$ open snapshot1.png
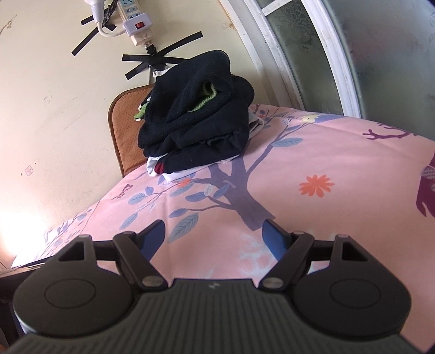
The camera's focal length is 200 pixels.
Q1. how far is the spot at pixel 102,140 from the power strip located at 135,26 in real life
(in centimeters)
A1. Around 30.8 cm.

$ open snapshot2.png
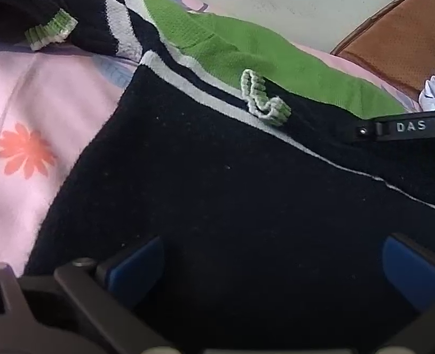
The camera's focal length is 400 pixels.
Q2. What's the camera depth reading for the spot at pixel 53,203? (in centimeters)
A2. Looks like 15.7 cm.

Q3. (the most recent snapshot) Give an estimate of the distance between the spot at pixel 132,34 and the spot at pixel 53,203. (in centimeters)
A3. Best guess: 17.8 cm.

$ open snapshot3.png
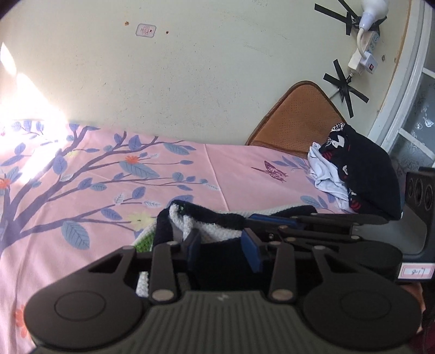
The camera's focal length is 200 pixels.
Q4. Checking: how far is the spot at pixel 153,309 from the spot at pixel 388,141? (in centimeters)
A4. Best guess: 81.1 cm.

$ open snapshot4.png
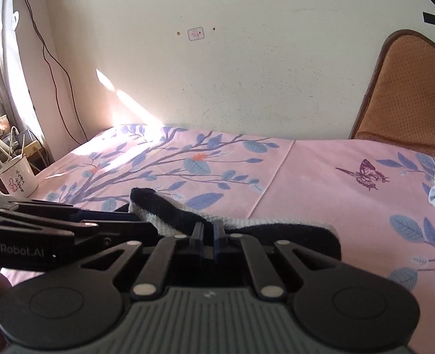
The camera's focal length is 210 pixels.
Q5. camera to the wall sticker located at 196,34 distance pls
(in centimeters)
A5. Its depth is about 34.2 cm.

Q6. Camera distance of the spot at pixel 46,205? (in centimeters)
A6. I'd say 14.2 cm.

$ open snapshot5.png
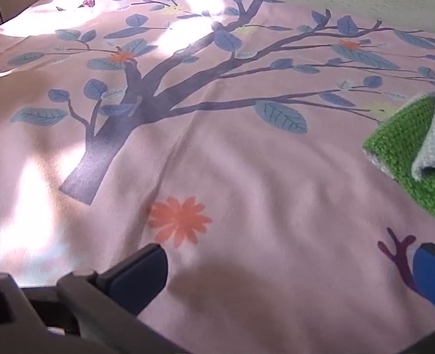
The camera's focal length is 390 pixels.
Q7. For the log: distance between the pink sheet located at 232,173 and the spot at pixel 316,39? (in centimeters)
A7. I get 22.9 cm.

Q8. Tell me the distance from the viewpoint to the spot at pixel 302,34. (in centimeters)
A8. Estimated at 37.9 cm.

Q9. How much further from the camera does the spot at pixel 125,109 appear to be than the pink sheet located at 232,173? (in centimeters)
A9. Roughly 5.1 cm.

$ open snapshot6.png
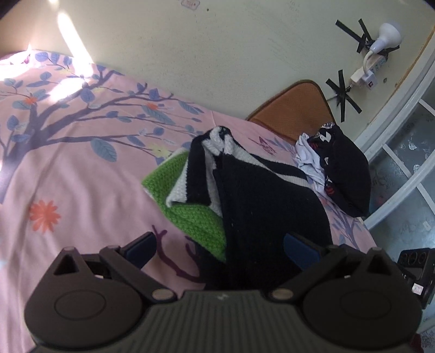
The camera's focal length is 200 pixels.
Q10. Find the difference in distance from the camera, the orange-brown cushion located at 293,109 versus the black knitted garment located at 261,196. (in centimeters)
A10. by 32.3 cm

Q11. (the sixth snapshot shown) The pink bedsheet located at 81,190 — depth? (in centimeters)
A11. Depth: 15.2 cm.

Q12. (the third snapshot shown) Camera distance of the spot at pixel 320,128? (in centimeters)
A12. Around 47.7 cm.

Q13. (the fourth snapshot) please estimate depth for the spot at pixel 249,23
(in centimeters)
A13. Its depth is about 29.3 cm.

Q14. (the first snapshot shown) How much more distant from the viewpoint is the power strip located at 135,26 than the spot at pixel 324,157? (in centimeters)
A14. Looks like 15.0 cm.

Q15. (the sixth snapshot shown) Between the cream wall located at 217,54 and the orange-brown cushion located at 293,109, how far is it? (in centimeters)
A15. Around 25.5 cm, point to point.

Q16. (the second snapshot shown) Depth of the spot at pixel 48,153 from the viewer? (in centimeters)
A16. The spot at pixel 48,153 sits about 17.7 cm away.

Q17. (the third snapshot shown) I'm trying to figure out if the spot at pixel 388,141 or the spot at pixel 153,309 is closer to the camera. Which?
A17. Should be the spot at pixel 153,309.

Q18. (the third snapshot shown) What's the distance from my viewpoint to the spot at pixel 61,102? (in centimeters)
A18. The spot at pixel 61,102 sits about 27.5 cm away.

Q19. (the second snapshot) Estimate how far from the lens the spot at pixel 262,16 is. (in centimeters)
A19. The depth is 50.6 cm.

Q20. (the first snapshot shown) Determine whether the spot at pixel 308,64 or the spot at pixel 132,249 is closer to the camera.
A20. The spot at pixel 132,249 is closest.

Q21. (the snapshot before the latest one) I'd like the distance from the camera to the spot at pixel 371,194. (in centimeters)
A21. The depth is 19.4 cm.

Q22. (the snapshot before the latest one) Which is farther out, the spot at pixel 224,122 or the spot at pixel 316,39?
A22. The spot at pixel 316,39 is further.

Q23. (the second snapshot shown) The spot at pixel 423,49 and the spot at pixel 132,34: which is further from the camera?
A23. The spot at pixel 423,49 is farther.

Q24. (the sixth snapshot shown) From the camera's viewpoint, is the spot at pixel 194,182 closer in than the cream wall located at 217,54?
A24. Yes.

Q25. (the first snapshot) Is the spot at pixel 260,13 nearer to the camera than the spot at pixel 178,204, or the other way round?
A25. Pretty sure it's the spot at pixel 178,204.

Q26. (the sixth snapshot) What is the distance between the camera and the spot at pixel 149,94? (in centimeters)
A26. Roughly 36.1 cm from the viewpoint.

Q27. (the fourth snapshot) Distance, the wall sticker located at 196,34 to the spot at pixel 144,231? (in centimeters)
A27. Roughly 36.7 cm in a straight line.

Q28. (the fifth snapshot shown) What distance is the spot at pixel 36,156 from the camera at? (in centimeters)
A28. I'd estimate 22.3 cm.

